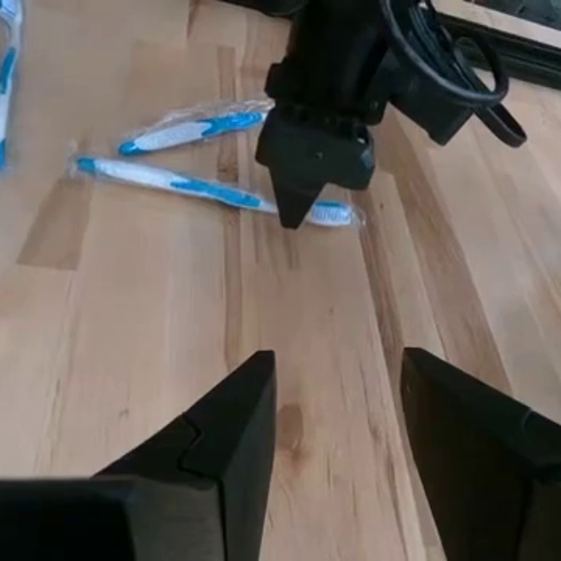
Q: how far are the fingertips from the blue-and-white toothbrush at 175,133? In inches, please. A rough figure will do. Write numbers in words.
Answer:
Twelve inches.
